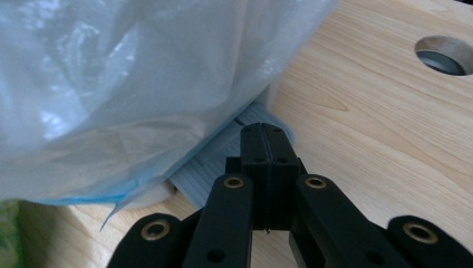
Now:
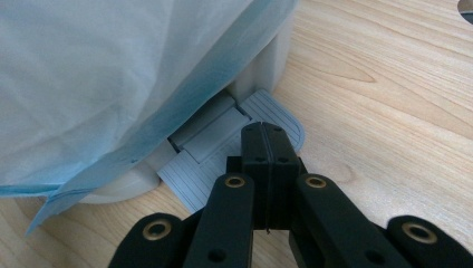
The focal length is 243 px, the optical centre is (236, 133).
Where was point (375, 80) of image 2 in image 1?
[347, 109]
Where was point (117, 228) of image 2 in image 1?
hidden
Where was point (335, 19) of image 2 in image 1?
[317, 54]
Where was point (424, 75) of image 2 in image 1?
[385, 105]
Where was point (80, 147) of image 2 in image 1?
[140, 172]
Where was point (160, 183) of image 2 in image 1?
[175, 192]
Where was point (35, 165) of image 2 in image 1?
[111, 184]
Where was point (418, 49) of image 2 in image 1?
[382, 83]
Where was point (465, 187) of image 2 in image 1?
[409, 195]
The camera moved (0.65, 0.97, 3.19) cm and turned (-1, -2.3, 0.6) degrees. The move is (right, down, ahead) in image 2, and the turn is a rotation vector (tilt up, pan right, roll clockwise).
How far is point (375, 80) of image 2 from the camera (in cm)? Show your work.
Same point in image 1: (347, 109)
Lens distortion: small
Without the rotation = (347, 109) rotated by (1, 2.3, -0.6) degrees = (359, 103)
Shift in y = 103 - 80 = 23 px
Pixels from centre = 103 - 133 = -30 px
Depth = (focal length * move down - pixels from centre * move ahead) / shift = (243 * 0.97 - (-30) * 3.19) / 23 = (235.71 - (-95.7)) / 23 = 331.41 / 23 = 14.4 cm
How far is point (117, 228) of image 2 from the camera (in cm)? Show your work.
Same point in image 1: hidden, so can't triangulate
Depth by eye ~ 11.5 cm
